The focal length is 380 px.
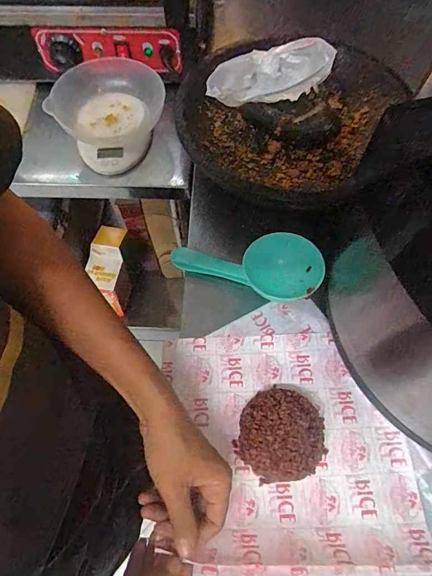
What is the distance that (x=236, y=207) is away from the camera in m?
0.569

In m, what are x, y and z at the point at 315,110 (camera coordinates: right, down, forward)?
(0.142, -0.253, 0.538)

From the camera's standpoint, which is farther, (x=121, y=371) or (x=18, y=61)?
(x=18, y=61)

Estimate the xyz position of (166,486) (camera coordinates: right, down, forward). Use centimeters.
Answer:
(-4.3, 17.3, 32.8)

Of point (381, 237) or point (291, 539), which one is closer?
point (291, 539)

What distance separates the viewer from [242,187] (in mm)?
530

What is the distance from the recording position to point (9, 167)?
1.003ft

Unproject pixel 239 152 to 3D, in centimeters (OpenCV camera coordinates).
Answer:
(3.4, -19.9, 55.5)

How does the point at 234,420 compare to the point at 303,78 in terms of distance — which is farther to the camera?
the point at 303,78

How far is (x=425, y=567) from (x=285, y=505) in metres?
0.132

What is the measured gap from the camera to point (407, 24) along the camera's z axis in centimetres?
53.5

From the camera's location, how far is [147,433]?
35.1cm

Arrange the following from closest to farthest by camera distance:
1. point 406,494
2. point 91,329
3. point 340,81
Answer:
point 91,329 → point 406,494 → point 340,81

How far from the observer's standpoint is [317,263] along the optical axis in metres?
0.469

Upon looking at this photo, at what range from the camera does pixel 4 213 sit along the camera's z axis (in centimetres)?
31.6

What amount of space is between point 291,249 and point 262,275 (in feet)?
0.165

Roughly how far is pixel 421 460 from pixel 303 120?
1.492ft

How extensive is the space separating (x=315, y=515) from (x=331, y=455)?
0.201 ft

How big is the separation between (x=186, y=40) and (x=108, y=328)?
549 millimetres

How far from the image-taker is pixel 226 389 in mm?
448

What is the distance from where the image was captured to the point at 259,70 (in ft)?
1.890

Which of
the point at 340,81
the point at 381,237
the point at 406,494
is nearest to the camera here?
the point at 406,494

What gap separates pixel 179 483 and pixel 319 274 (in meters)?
0.288
